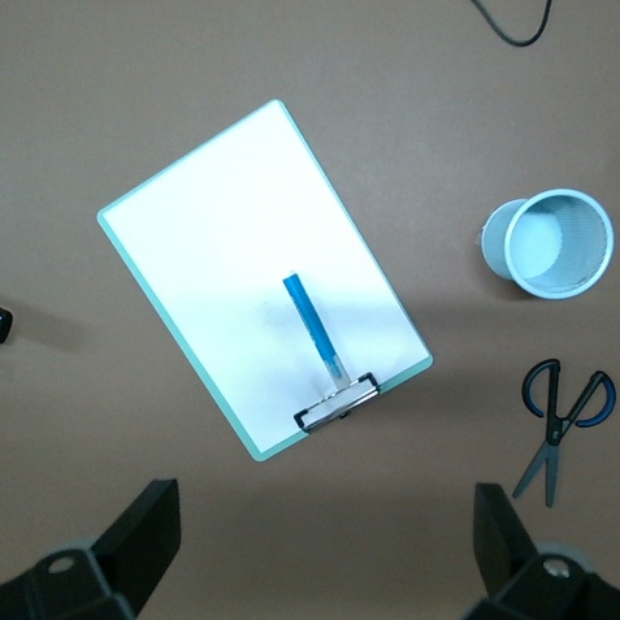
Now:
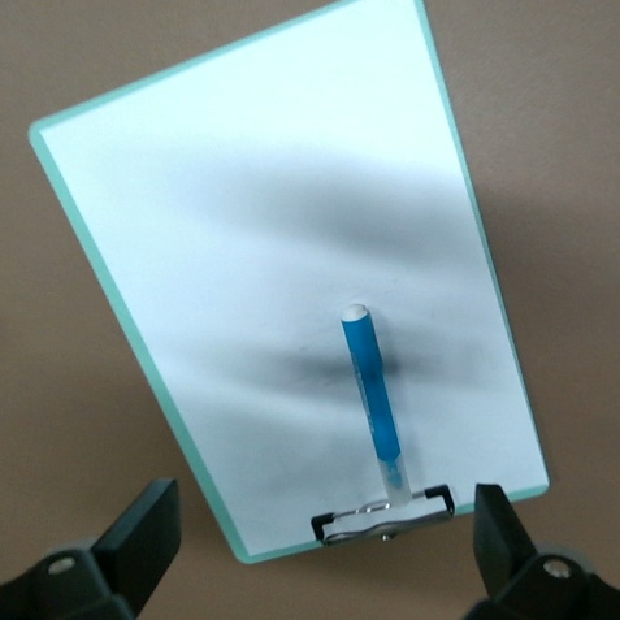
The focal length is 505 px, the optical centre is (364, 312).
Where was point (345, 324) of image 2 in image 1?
[284, 281]
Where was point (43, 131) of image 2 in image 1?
[104, 214]
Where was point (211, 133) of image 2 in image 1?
[193, 195]
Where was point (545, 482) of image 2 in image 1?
[429, 357]
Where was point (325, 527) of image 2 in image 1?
[303, 418]
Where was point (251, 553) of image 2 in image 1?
[262, 451]
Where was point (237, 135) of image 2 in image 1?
[207, 193]
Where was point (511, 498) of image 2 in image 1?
[412, 373]
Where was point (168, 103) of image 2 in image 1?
[168, 185]
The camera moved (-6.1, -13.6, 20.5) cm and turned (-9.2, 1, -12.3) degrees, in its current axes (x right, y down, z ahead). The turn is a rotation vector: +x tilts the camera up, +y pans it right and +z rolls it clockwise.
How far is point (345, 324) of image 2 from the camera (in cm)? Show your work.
Match in image 1: (284, 281)
Lens distortion: small
Corrected for the turn = (284, 281) rotated by (9.2, -1, 12.3) degrees = (290, 181)
Disparity in y = 181 − 324 = -143 px
Pixels from centre = 181 − 312 = -131 px
Depth = (focal length × move down − pixels from centre × move ahead) / disparity = (505 × (-13.6) − (-131) × 20.5) / (-143) = (-6868 − (-2685.5)) / (-143) = -4182.5 / (-143) = 29.2 cm
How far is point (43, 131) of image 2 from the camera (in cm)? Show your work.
Match in image 1: (104, 214)
Lens distortion: small
Corrected for the turn = (104, 214) rotated by (9.2, -1, 12.3) degrees = (116, 67)
Disparity in x = 116 − 43 = 73 px
Pixels from centre = 116 − 364 = -248 px
Depth = (focal length × move right − pixels from centre × move ahead) / disparity = (505 × (-6.1) − (-248) × 20.5) / 73 = (-3080.5 − (-5084)) / 73 = 2003.5 / 73 = 27.4 cm
